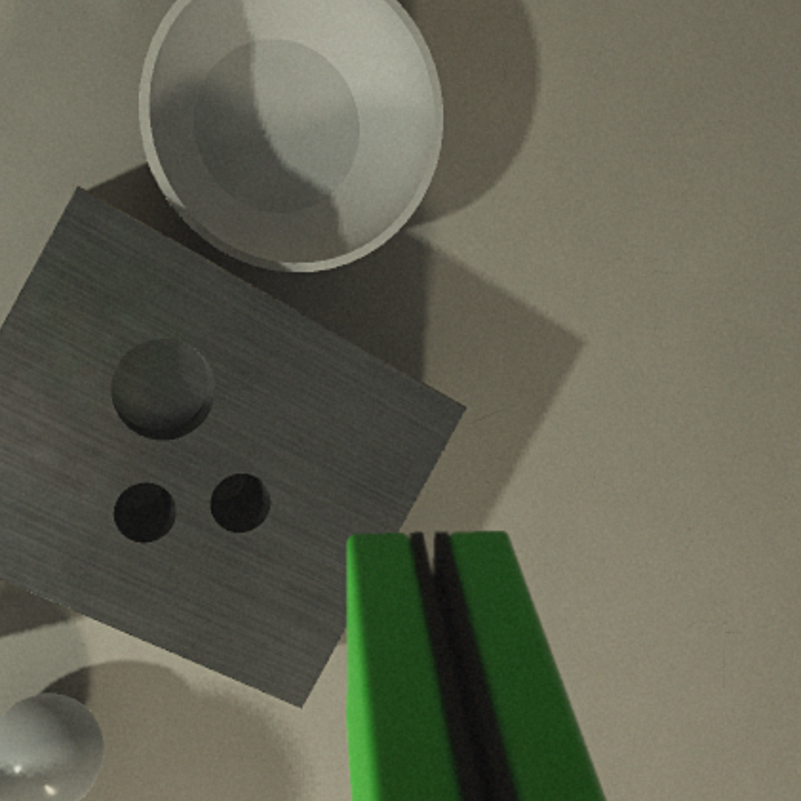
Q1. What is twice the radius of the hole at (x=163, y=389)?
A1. 1.3 inches

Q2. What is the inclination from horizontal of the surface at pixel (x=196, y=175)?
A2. 39°

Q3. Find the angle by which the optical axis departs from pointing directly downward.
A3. 20°

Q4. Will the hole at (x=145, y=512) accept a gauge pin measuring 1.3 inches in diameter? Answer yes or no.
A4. no

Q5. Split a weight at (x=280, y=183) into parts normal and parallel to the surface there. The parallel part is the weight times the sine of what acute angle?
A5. 0°

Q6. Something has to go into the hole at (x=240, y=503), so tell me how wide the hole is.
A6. 0.8 inches

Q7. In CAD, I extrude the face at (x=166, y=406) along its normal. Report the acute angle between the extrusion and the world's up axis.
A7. 0°

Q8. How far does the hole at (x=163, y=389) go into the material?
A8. 0.7 inches

